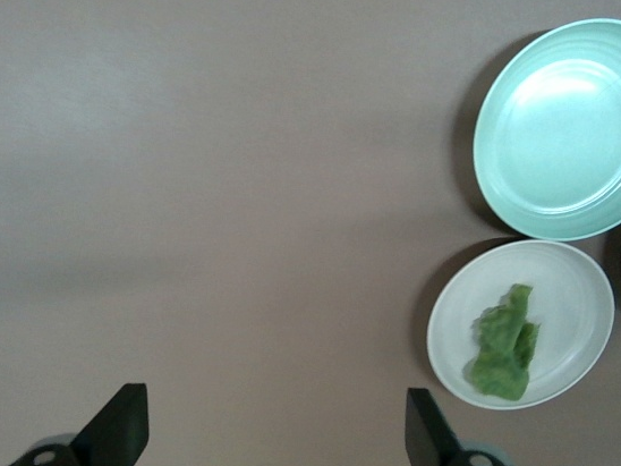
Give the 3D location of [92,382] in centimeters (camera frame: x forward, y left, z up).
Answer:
(47.6, 24.2, -16.6)

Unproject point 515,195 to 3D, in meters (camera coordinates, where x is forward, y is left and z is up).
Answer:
(0.433, -0.201, 0.037)

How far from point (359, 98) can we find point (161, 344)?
0.325 meters

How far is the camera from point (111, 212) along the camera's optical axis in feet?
1.396

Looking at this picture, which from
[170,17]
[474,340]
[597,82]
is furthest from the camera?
[474,340]

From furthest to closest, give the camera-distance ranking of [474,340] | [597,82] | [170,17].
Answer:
1. [474,340]
2. [597,82]
3. [170,17]

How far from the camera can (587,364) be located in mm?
479

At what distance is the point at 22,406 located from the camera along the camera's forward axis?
48.0cm

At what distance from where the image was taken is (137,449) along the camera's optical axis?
0.466 ft

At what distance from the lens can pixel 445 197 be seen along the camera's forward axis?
44.2cm

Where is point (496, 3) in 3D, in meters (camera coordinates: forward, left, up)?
(0.396, -0.166, 0.204)

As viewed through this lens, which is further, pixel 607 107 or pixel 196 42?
pixel 607 107

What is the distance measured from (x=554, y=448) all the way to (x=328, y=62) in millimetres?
527

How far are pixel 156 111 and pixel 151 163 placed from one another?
0.048 metres

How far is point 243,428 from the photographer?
0.503 metres

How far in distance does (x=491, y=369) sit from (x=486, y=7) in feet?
1.167

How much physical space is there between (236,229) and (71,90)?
194 mm

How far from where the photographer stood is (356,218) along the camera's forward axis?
1.453ft

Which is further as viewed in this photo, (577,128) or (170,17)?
(577,128)

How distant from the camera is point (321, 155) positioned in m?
0.424

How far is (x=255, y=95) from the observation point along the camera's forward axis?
405 mm

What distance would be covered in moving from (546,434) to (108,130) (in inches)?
23.59

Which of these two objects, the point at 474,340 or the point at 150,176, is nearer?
the point at 150,176
